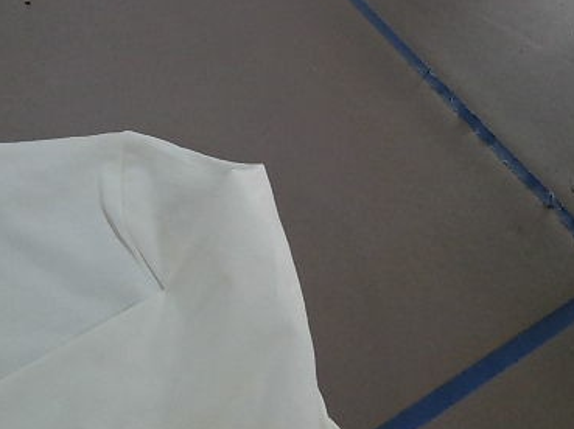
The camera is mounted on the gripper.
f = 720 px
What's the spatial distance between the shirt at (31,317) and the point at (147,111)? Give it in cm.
14 cm
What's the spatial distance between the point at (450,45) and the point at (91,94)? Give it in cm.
25 cm
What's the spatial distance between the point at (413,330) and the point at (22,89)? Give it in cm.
24 cm
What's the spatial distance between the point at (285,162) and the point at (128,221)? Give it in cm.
10 cm
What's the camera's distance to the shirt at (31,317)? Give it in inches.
13 in
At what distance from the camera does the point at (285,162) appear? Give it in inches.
16 in
